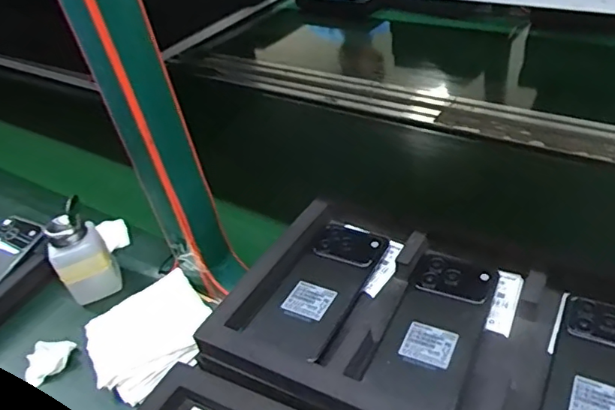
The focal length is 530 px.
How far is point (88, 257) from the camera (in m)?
0.555
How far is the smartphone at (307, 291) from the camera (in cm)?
48.5
